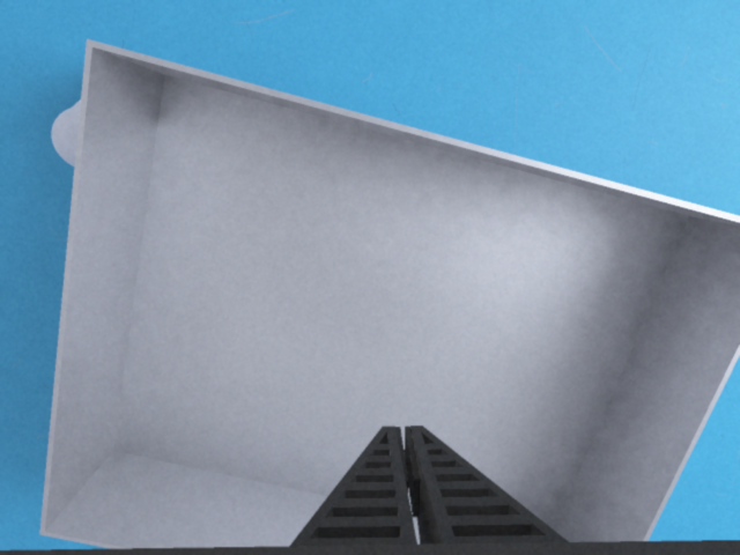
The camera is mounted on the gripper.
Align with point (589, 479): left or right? right
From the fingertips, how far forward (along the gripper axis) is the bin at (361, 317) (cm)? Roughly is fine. 14
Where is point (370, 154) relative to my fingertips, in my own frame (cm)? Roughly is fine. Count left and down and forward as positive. (0, -7, 14)
